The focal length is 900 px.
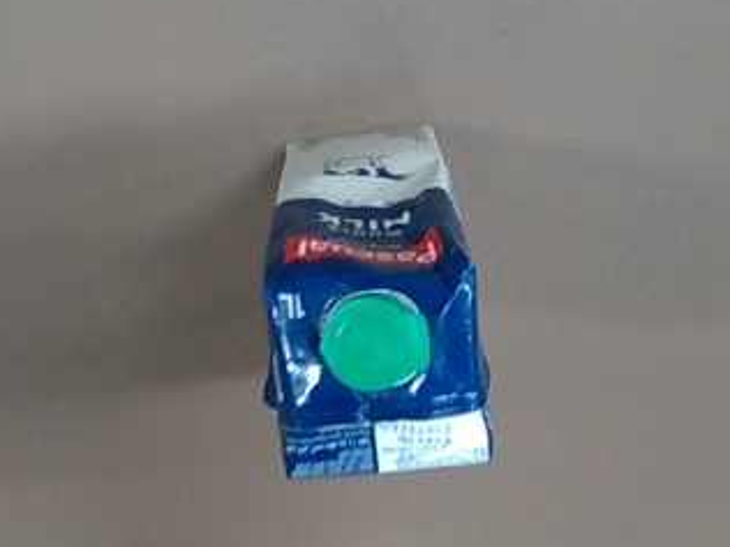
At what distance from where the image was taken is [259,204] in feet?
1.573

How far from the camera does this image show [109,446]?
52.0 cm

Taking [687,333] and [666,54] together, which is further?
[687,333]

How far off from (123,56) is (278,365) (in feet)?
0.741

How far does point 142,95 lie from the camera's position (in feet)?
1.506

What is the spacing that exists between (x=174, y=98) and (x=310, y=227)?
0.544ft

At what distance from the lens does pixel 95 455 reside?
0.522 metres

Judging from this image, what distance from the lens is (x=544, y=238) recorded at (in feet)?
1.615

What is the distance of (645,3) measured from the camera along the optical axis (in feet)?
1.501

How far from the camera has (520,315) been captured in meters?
0.505

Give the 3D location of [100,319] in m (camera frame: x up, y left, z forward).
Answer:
(-0.026, 0.150, 0.495)

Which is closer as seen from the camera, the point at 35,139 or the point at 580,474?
the point at 35,139

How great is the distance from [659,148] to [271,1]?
0.210 meters

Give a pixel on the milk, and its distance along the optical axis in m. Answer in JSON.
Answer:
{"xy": [377, 335], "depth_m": 0.288}

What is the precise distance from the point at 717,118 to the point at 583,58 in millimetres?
76

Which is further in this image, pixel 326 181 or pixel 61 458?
pixel 61 458

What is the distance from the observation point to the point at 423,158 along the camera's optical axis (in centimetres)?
40.9

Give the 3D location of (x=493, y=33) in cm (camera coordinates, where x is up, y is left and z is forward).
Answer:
(11.6, -6.1, 45.9)
